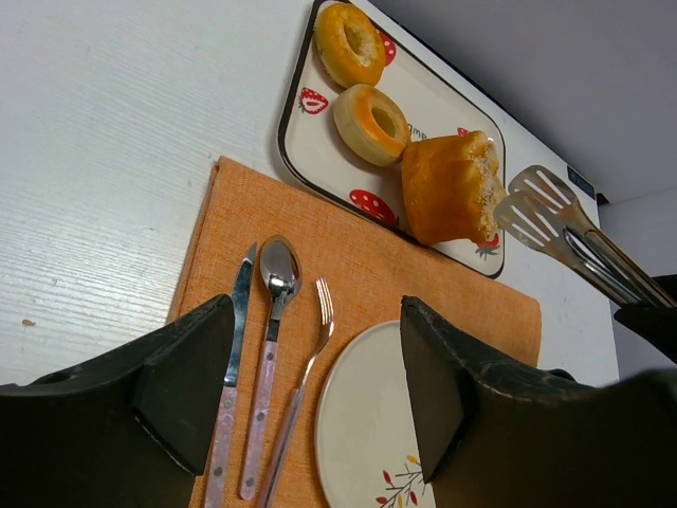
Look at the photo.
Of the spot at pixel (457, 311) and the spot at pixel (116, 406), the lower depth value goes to the spot at pixel (116, 406).
